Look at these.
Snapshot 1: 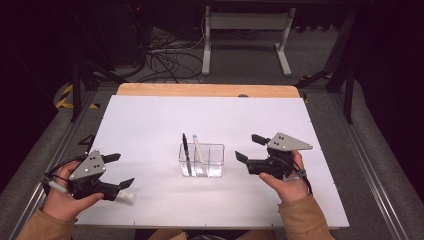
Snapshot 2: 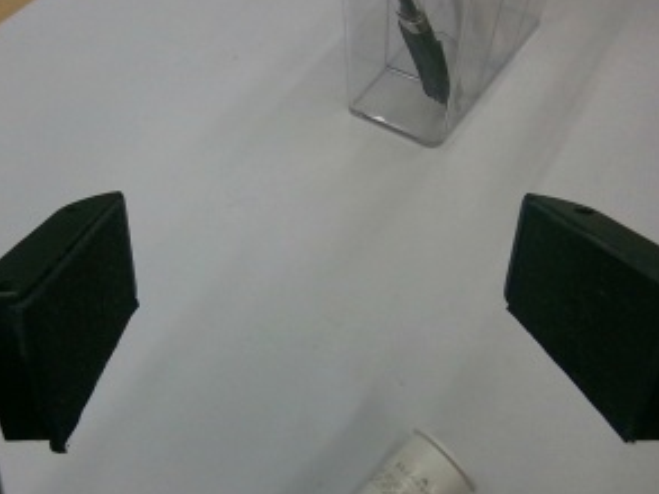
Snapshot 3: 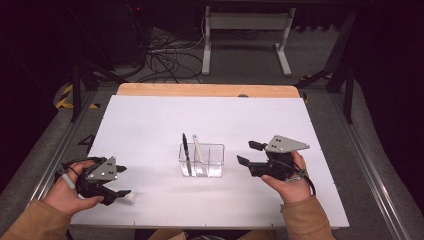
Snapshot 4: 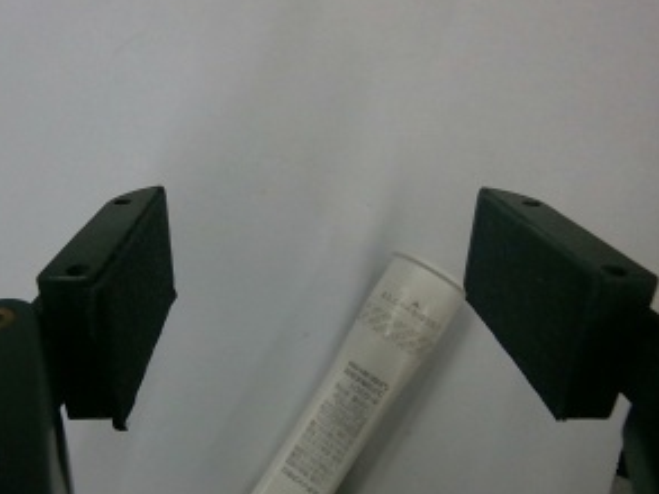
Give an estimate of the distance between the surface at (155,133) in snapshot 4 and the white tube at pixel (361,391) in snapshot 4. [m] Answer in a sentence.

The distance of the surface at (155,133) in snapshot 4 from the white tube at pixel (361,391) in snapshot 4 is about 0.123 m.

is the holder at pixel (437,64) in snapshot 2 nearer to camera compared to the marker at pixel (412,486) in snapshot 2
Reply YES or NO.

NO

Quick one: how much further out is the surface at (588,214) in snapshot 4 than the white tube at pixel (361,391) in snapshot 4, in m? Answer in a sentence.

The extra depth of the surface at (588,214) in snapshot 4 over the white tube at pixel (361,391) in snapshot 4 is 0.024 m.

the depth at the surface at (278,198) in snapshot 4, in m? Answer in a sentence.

The surface at (278,198) in snapshot 4 has a depth from the camera of 0.177 m.

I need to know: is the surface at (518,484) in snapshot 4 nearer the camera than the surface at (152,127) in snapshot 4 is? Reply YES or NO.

YES

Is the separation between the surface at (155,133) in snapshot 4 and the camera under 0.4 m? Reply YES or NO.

YES

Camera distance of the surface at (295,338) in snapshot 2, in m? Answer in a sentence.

The distance from the camera to the surface at (295,338) in snapshot 2 is 0.215 m.

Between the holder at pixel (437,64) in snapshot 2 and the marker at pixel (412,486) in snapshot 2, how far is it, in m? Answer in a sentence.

Between the marker at pixel (412,486) in snapshot 2 and the holder at pixel (437,64) in snapshot 2, the distance is 0.171 m.

